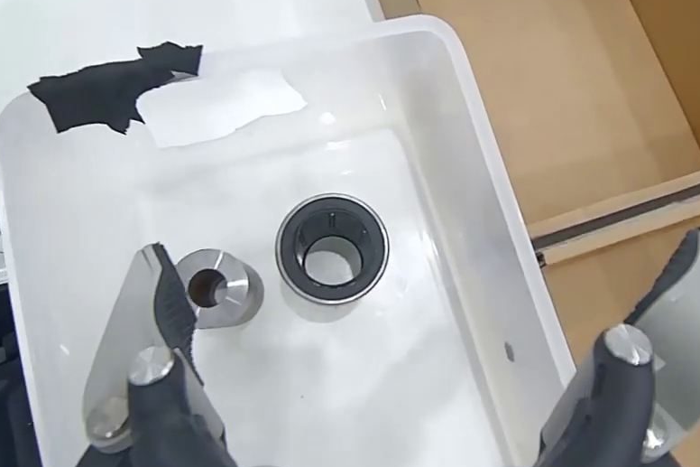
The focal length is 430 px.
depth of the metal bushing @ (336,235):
231 millimeters.
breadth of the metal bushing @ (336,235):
50 millimeters.
